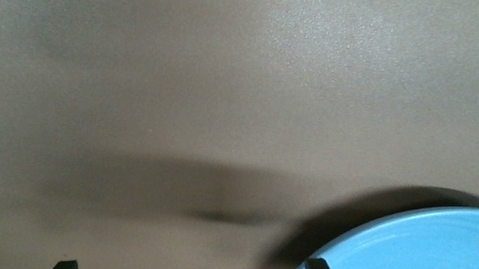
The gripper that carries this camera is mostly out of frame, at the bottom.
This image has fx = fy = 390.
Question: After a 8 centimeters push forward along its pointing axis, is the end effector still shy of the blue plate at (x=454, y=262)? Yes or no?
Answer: no

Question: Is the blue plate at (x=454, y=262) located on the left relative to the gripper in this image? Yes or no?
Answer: no

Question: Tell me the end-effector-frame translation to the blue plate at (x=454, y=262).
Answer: 14.1 centimeters right / 2.1 centimeters down / 4.1 centimeters forward

